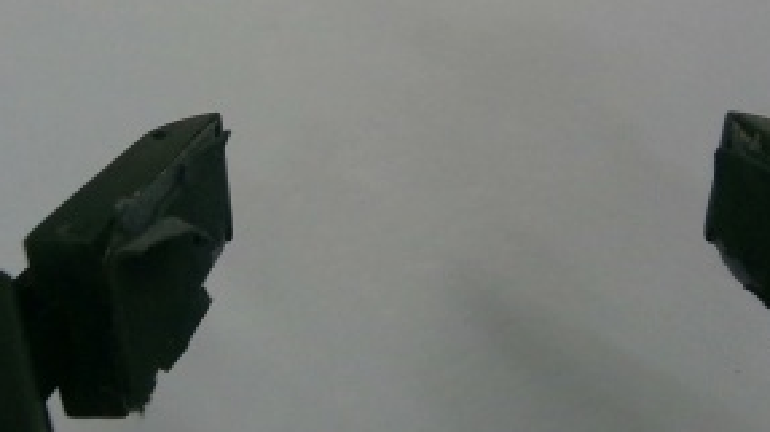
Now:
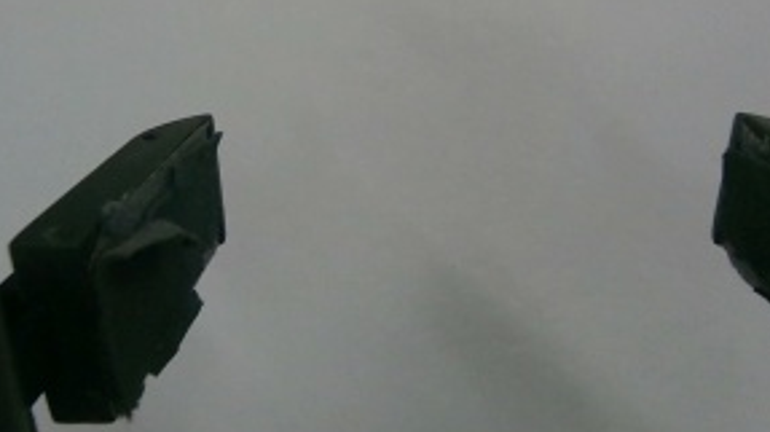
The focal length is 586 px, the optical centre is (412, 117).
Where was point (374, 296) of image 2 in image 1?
[291, 239]
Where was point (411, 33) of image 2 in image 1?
[316, 2]
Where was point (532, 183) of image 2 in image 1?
[437, 118]
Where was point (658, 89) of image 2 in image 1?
[554, 17]
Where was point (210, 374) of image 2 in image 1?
hidden
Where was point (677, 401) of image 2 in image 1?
[584, 291]
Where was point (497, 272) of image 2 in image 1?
[407, 201]
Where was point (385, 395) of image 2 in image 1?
[306, 325]
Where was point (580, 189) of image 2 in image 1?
[483, 116]
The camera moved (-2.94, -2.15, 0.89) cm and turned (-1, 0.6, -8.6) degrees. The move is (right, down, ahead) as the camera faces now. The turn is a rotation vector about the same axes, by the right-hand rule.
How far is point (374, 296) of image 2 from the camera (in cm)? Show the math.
Same point in image 1: (291, 239)
Lens distortion: small
Without the rotation = (291, 239) rotated by (1, -0.6, 8.6) degrees = (269, 209)
Parallax in x = 269 − 374 = -105 px
Pixels from centre = 269 − 412 = -143 px
Depth = (focal length × move right − pixels from centre × move ahead) ÷ parallax = (586 × (-2.94) − (-143) × 0.89) ÷ (-105) = (-1722.84 − (-127.27)) ÷ (-105) = -1595.57 ÷ (-105) = 15.2 cm
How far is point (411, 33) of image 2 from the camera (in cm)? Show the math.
Same point in image 1: (316, 2)
Lens distortion: small
Without the rotation = (316, 2) rotated by (1, -0.6, 8.6) degrees = (328, -22)
Parallax in x = 328 − 411 = -83 px
Pixels from centre = 328 − 412 = -84 px
Depth = (focal length × move right − pixels from centre × move ahead) ÷ parallax = (586 × (-2.94) − (-84) × 0.89) ÷ (-83) = (-1722.84 − (-74.76)) ÷ (-83) = -1648.08 ÷ (-83) = 19.9 cm
